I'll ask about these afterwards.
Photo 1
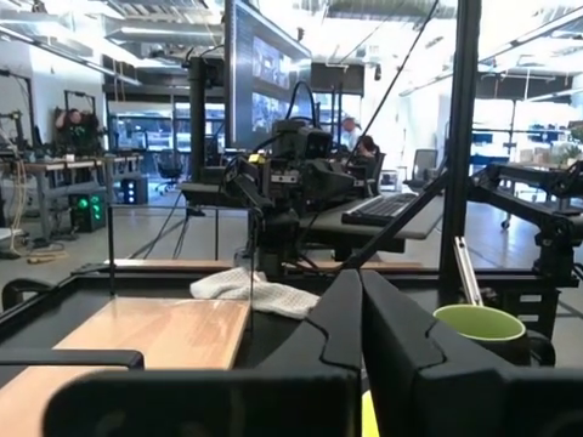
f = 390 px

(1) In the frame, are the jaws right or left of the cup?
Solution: Left
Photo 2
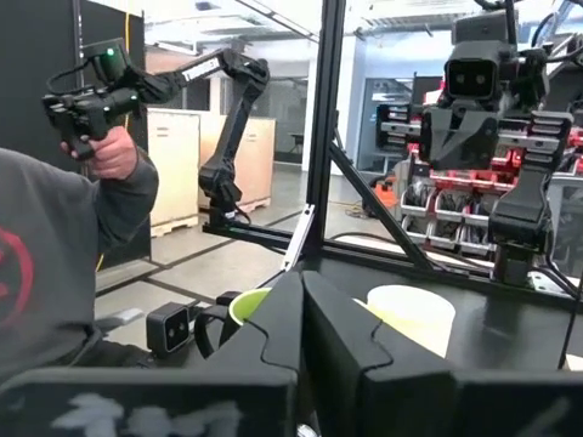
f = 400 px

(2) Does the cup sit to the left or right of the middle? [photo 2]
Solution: Right
